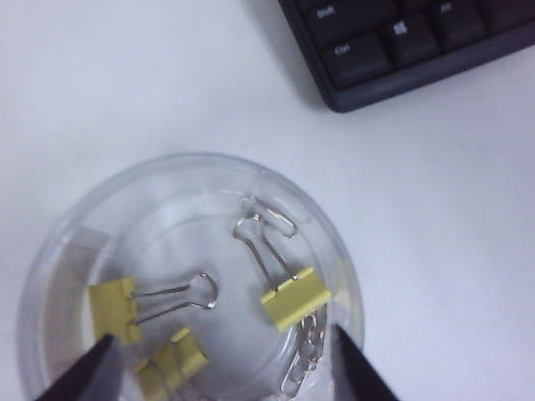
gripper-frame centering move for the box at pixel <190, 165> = left 2.8 cm, down 2.3 cm
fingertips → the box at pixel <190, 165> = 12.1 cm
